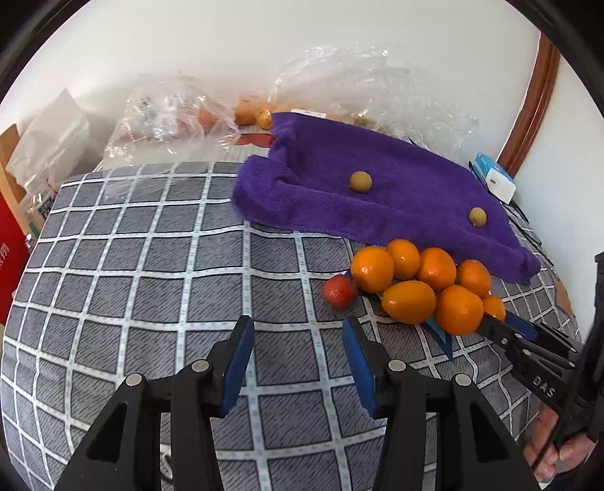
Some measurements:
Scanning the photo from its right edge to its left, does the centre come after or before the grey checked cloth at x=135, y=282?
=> Before
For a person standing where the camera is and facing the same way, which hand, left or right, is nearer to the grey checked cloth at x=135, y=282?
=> Left
